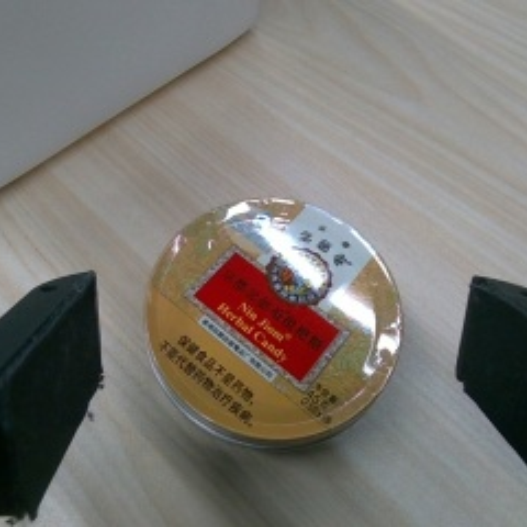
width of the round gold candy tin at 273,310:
65mm
